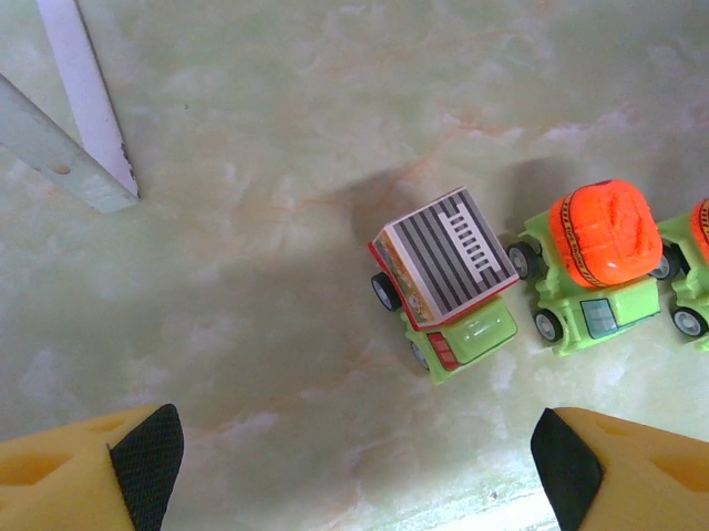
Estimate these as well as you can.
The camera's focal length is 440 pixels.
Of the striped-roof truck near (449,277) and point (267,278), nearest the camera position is the striped-roof truck near (449,277).
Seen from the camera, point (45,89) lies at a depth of 5.7 inches.
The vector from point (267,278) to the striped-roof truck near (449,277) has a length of 2.4 inches.
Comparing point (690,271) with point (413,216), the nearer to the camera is point (413,216).
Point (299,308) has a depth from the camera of 5.5 inches.
